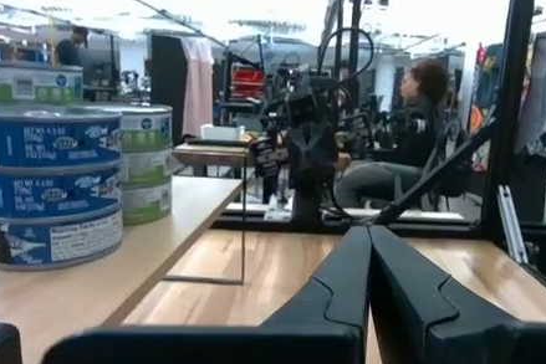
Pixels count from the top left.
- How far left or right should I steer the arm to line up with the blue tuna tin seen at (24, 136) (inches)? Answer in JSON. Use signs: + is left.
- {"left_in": 7.5}
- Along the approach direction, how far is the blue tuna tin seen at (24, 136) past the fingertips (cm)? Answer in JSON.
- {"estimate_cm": 12.7}
